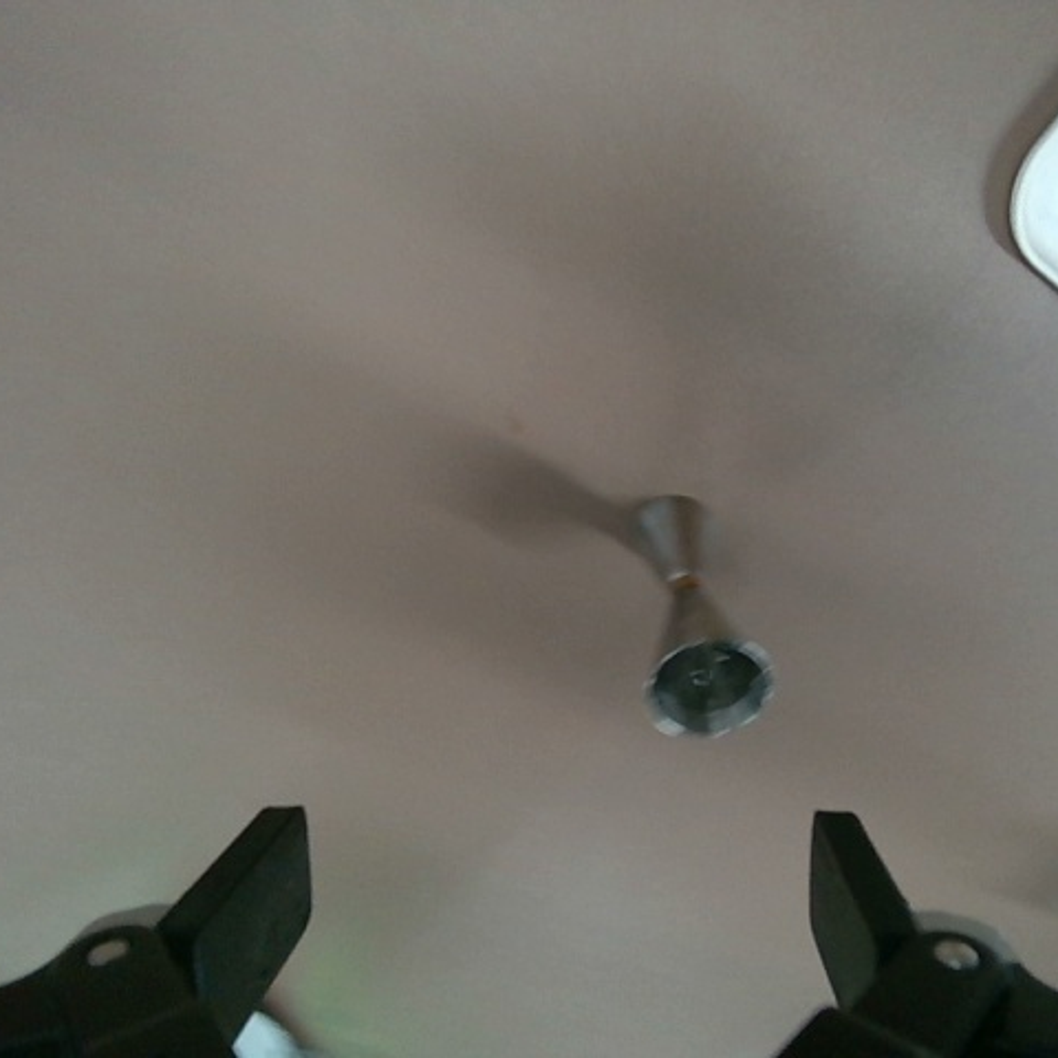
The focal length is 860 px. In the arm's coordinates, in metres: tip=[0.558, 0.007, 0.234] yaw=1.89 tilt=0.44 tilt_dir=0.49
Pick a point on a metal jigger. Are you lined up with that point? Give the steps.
Metal jigger: at (710, 682)
Going straight down, the gripper lands at: (540, 407)
Offset right in the picture: about 0.059 m
Offset up in the picture: about -0.079 m
Picture right, in the arm's axes = (cos(yaw), sin(yaw)) = (cos(1.89), sin(1.89)) = (-0.314, 0.949)
Picture up, in the arm's axes = (-sin(yaw), cos(yaw)) = (-0.949, -0.314)
Move = offset right * picture right + offset up * picture up = 0.059 * (-0.314, 0.949) + (-0.079) * (-0.949, -0.314) = (0.056, 0.081) m
Target = tip + move = (0.558, 0.007) + (0.056, 0.081) = (0.614, 0.088) m
Length of the move = sqrt(0.056^2 + 0.081^2) = 0.098 m
Lined up (within 0.02 m)? 0.098 >= 0.02, so no
